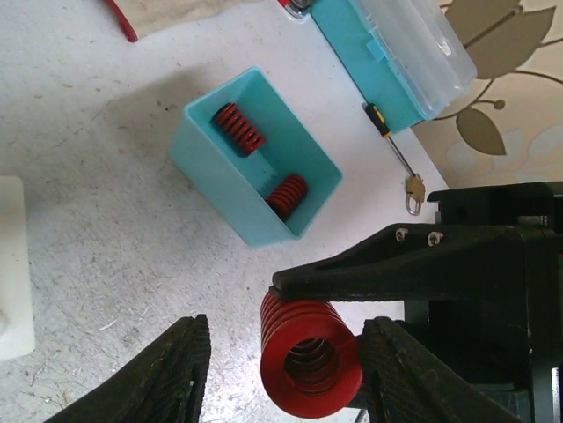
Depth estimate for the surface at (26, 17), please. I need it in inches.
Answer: 11.4 inches
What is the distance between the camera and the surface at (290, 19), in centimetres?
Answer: 51.4 centimetres
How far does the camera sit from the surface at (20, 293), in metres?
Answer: 0.216 metres
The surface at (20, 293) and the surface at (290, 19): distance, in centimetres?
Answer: 48.8 centimetres
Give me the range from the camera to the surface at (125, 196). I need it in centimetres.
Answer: 29.0 centimetres
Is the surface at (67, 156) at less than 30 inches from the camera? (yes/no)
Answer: yes
